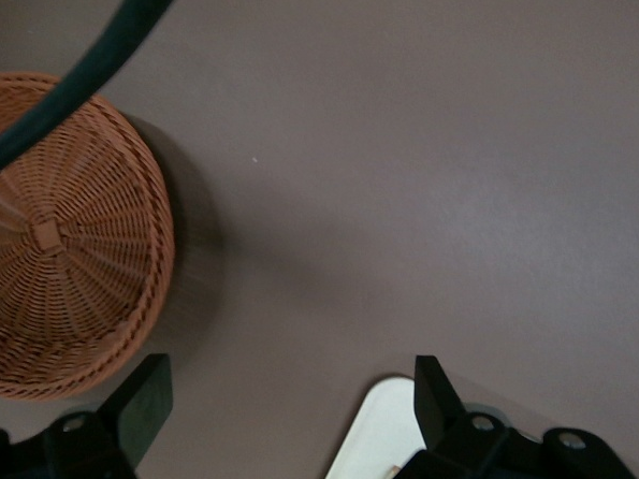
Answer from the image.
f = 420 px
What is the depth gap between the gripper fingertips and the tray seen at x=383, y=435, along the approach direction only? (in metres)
Around 0.197 m
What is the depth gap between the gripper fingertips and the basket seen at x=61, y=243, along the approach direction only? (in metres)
Around 0.243 m
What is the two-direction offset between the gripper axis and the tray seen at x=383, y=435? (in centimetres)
Right by 6.6 cm, down by 17.8 cm
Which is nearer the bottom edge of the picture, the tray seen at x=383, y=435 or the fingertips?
The tray seen at x=383, y=435
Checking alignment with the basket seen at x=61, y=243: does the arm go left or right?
Left
